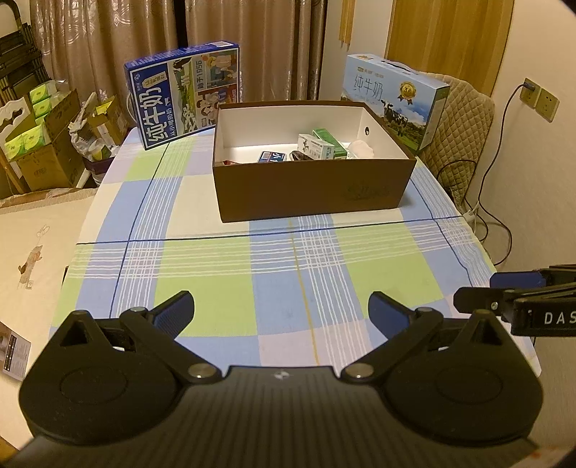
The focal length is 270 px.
In this image, which is closer: pixel (380, 139) or pixel (64, 254)? Answer in a sentence. The nearer one is pixel (380, 139).
Measure the straight-line distance from pixel (456, 88) to pixel (388, 242). Measure in m. Tell me briefly. Best guess: 0.682 m.
Of pixel (205, 177) and pixel (456, 88), which is a longer way from the camera? Answer in a sentence. That would be pixel (456, 88).
distance camera pixel (388, 242)
Measure in m. Answer in a sentence. It's about 0.448 m away.
